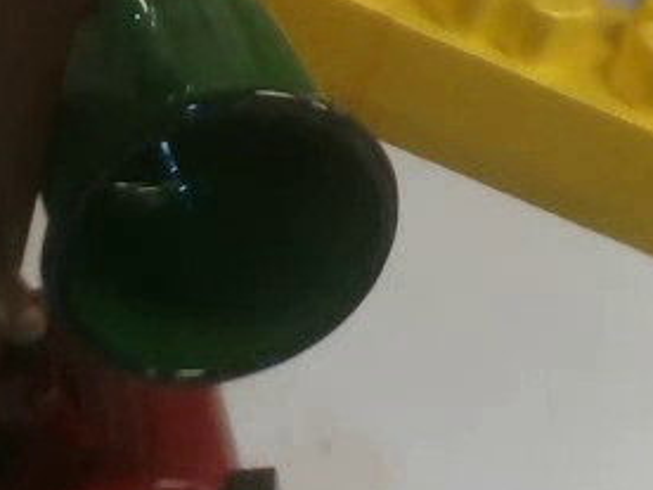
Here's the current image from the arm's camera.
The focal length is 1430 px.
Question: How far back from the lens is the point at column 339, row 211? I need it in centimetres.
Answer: 37.5 cm

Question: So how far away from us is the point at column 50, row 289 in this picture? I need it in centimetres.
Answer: 34.3 cm

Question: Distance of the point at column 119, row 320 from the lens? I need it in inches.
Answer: 14.5 in

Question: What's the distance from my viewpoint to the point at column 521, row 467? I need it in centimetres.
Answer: 62.9 cm

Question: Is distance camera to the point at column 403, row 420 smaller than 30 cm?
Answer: No

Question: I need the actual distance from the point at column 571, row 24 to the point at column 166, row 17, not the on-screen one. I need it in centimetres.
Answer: 71.6 cm

